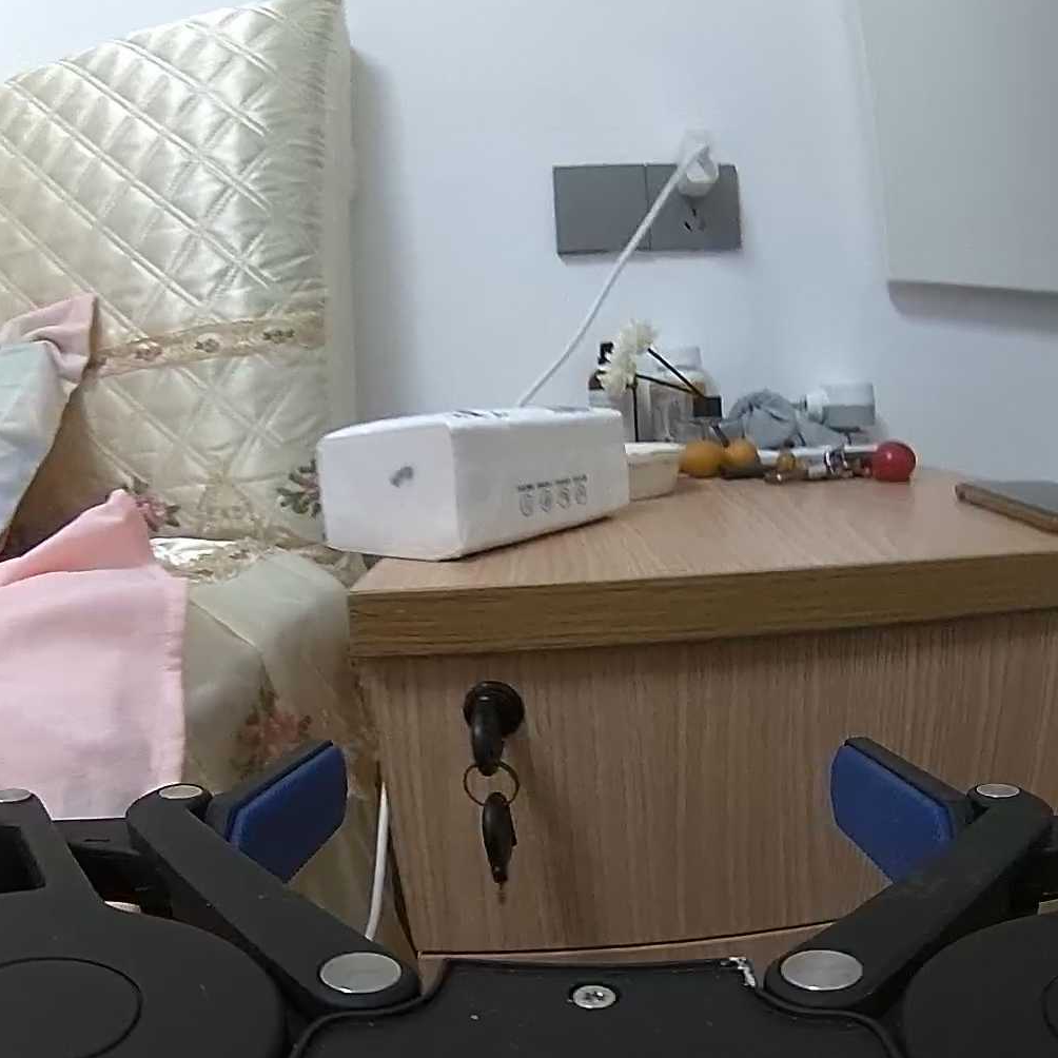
[request] With the gripper fingers opening to 4 centimeters, is the white tissue pack too wide to fit between them? Answer yes or no.
[reply] yes
[request] Is the key down or up from the white tissue pack as it appears in the image?
[reply] down
[request] Quick one: is the key farther from the lens than the wall socket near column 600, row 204, or closer?
[reply] closer
[request] With the white tissue pack as the destination, does the wall socket travel closer to the camera or farther from the camera?
[reply] closer
